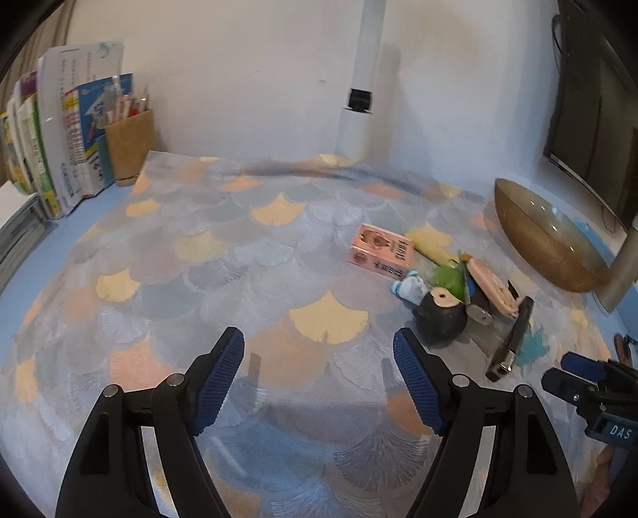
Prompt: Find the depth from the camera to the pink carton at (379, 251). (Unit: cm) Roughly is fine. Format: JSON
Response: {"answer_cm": 21}

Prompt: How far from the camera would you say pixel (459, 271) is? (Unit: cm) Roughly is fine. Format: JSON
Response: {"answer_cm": 18}

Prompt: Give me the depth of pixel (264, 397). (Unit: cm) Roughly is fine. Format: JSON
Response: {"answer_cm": 12}

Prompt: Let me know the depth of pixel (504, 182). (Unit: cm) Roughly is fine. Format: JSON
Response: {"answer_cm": 31}

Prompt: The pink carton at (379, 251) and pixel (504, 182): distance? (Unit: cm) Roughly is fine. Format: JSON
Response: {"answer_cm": 32}

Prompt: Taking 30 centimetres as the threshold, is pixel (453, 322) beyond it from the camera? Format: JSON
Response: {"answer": false}

